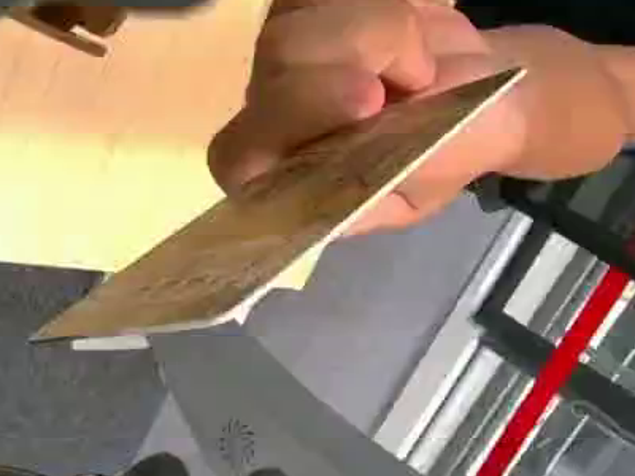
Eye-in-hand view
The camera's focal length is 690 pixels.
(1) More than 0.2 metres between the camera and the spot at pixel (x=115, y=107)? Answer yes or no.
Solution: yes
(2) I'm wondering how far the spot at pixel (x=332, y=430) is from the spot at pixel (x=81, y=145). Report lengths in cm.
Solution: around 105.3 centimetres
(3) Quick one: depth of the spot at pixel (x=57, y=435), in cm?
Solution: around 161.8 centimetres
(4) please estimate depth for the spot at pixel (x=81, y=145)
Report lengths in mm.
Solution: around 409 millimetres
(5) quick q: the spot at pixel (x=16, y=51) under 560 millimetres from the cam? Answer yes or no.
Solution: yes
